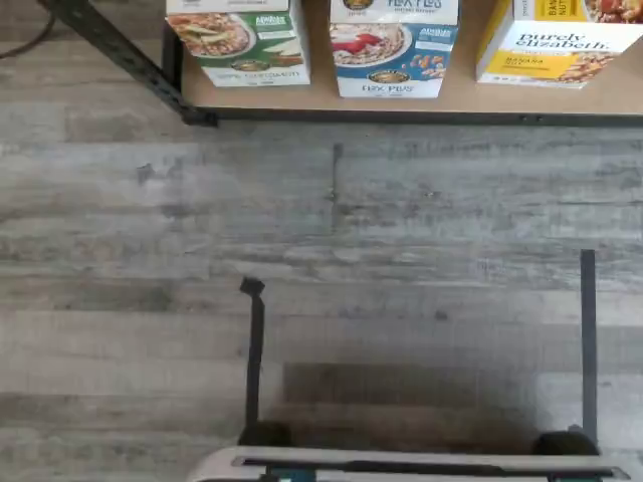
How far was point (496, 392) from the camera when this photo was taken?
838 mm

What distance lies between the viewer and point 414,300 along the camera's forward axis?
850mm

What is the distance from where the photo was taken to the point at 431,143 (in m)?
0.85

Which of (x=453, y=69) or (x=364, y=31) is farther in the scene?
(x=453, y=69)

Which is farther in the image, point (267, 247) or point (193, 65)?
point (267, 247)

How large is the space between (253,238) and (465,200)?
306 mm

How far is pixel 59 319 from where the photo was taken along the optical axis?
0.90 meters

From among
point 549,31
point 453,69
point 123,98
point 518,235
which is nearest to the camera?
point 549,31

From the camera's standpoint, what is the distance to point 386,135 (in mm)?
860

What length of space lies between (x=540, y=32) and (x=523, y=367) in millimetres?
446

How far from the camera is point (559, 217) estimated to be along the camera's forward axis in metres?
0.84

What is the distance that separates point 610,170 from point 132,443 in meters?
0.78

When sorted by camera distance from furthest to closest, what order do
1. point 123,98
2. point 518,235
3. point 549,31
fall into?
point 123,98, point 518,235, point 549,31

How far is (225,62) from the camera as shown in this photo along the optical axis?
27.66 inches

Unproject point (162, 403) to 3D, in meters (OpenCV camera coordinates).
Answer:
(-0.243, 0.219, 0.880)

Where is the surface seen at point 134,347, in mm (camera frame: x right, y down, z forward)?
(-285, 140, 886)

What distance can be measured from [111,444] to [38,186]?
394 mm

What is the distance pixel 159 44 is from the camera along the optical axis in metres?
0.89

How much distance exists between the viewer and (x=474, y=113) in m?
0.79

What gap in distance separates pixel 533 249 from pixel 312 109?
0.36 m

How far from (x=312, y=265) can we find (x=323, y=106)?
222 millimetres

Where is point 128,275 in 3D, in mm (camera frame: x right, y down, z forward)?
(-295, 35, 889)

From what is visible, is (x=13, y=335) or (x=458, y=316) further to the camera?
(x=13, y=335)
